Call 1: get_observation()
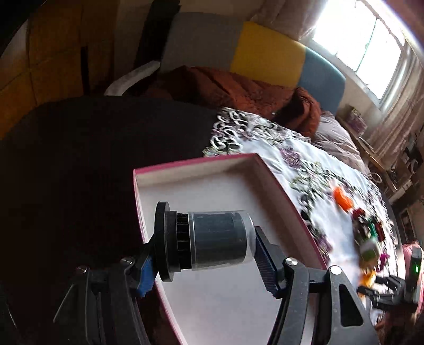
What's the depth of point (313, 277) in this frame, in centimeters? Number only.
6.0
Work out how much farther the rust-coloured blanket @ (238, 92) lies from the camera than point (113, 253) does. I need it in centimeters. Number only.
41.7
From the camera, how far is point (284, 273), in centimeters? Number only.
6.7
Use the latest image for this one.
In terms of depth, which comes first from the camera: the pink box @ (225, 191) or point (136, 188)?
point (136, 188)
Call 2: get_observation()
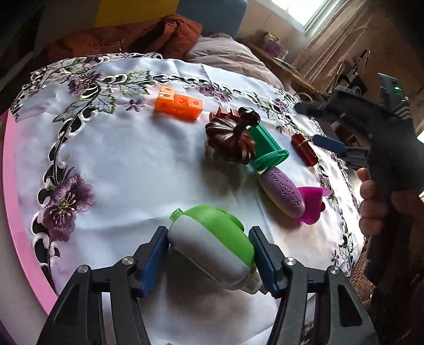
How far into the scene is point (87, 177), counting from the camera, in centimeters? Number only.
11.4
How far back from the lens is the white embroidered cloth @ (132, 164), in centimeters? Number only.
13.9
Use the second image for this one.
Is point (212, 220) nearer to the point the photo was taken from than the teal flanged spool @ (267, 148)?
yes
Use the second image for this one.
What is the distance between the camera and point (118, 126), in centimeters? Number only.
15.1
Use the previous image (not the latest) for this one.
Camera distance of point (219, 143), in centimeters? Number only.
29.0
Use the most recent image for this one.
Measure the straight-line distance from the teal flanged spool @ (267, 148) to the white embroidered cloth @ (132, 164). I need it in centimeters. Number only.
15.4
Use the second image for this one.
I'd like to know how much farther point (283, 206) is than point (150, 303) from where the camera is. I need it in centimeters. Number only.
8.0
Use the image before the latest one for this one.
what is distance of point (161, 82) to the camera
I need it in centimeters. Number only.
60.4
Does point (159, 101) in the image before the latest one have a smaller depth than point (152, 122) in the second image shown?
no
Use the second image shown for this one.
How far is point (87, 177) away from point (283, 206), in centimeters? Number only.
20.2
